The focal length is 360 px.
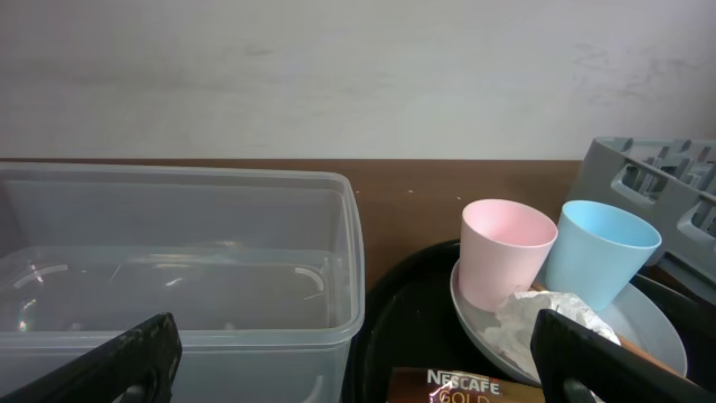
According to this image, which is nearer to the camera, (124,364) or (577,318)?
(124,364)

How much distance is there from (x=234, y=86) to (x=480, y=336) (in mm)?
484

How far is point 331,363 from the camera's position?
193 mm

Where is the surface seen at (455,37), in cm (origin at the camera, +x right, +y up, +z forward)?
(15.2, 26.0, 56.8)

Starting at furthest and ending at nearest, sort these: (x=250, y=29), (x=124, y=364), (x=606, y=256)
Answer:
(x=250, y=29) > (x=606, y=256) > (x=124, y=364)

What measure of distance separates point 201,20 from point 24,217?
33.2 cm

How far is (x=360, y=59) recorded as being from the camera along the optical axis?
0.564m

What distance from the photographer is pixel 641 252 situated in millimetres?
294

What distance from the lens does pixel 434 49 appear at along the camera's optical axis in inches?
22.56

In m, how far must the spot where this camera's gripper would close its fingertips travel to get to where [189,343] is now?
0.120

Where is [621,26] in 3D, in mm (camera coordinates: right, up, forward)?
(436, 294, 598)

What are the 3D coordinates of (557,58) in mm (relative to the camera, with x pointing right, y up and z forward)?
(336, 244, 609)

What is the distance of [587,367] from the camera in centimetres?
7.3

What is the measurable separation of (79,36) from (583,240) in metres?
0.655

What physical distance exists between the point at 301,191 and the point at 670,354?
0.337 m

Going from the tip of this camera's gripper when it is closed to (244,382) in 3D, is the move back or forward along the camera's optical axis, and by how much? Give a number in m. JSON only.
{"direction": "forward", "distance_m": 0.105}

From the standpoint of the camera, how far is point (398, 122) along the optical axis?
62.6 centimetres

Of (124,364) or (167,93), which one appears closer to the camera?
(124,364)

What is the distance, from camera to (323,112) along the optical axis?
0.598 meters

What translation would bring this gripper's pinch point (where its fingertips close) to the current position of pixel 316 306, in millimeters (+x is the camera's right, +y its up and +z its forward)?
(-38, -59, 232)

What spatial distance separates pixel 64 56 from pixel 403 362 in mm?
592

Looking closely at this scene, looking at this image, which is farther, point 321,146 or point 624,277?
point 321,146

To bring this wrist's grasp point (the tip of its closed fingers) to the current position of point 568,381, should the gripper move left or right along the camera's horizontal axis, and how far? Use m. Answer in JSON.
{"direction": "right", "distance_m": 0.048}

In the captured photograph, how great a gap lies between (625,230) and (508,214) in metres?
0.111

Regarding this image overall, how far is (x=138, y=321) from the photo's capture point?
0.974 ft

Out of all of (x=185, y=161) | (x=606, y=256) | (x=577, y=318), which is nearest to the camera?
(x=577, y=318)

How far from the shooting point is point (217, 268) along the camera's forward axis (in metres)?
0.360
